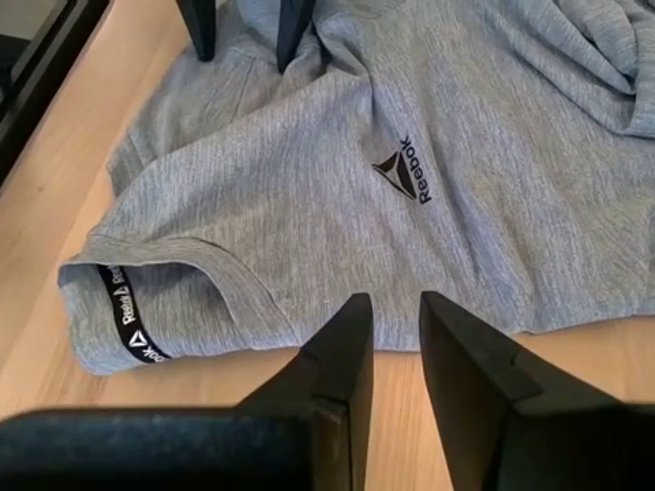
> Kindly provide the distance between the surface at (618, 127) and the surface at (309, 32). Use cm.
19.1 cm.
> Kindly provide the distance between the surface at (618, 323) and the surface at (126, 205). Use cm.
24.5 cm.
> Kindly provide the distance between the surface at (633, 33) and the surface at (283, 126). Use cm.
22.2 cm.
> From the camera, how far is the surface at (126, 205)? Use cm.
21.1 cm.
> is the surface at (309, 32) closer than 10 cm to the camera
Nope.
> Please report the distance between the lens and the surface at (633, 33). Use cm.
25.9 cm.
